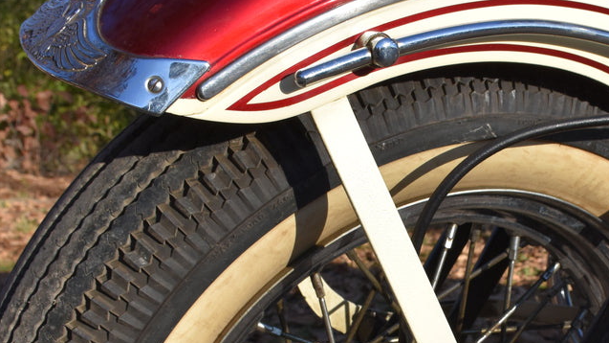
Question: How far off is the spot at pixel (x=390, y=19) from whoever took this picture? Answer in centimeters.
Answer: 112.7 cm

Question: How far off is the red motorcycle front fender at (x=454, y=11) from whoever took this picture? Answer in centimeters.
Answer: 115.3 cm

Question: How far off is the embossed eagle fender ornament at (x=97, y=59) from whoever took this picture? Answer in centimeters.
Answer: 111.7 cm

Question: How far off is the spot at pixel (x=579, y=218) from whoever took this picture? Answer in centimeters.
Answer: 134.9 cm

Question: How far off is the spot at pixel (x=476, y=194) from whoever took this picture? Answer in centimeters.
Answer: 128.1 cm

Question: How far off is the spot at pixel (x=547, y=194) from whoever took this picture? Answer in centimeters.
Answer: 131.2 cm

